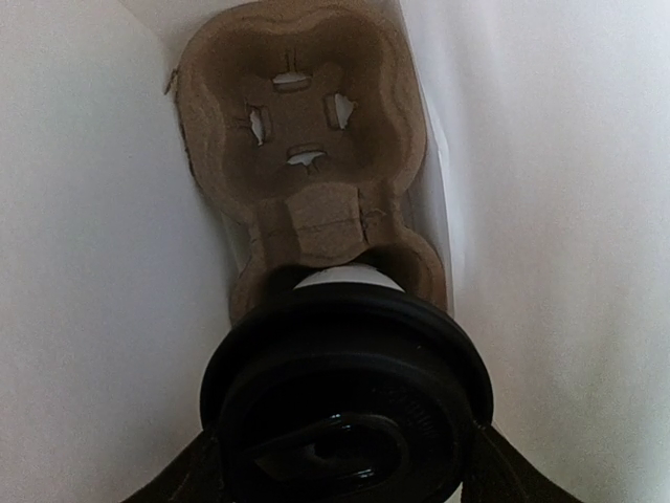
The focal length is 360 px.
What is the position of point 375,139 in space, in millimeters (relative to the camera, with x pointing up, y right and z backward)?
(58, 19, -184)

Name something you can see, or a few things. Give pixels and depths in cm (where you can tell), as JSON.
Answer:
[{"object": "carrier", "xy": [304, 147]}, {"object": "takeout coffee", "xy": [345, 409], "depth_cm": 7.4}]

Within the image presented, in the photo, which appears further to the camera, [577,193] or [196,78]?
[577,193]

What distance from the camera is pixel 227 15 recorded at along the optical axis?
0.515ft

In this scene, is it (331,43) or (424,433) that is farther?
(331,43)

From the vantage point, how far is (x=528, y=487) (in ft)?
0.17

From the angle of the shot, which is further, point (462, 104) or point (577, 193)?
point (577, 193)

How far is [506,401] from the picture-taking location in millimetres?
239

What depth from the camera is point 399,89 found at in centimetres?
17.6

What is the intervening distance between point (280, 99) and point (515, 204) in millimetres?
158

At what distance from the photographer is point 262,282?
0.617ft

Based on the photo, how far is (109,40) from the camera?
14.6cm

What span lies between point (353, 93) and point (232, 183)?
0.265 ft

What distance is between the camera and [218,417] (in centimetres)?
8.4

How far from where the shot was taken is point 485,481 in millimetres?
63

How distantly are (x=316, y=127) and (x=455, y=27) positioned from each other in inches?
4.30

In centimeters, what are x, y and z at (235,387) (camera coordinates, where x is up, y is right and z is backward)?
(-3.2, -2.4, -7.6)
